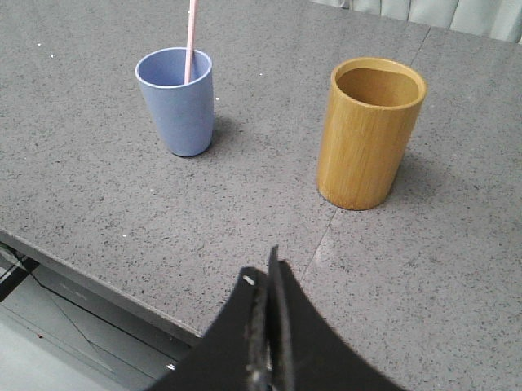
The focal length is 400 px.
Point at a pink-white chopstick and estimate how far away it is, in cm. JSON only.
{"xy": [192, 37], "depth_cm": 43.3}
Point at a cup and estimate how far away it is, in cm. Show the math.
Pixel: (177, 101)
Edge pixels: (172, 48), (177, 155)
Apparent size = sqrt((177 - 172)**2 + (155 - 48)**2) = 107 px
Real size ~ 11.8 cm
Distance = focal length * real size / apparent size = 400 * 11.8 / 107 = 44.1 cm
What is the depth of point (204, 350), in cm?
7.3
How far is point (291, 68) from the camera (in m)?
0.611
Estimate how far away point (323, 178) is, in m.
0.417
